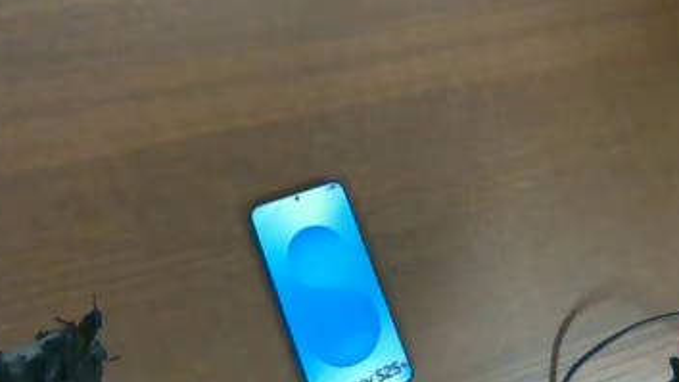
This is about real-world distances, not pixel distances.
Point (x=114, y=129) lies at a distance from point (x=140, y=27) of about 8.4 cm.
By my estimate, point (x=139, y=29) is 48.6 cm from the camera.
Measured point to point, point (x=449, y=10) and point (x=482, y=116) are 10.4 cm apart.
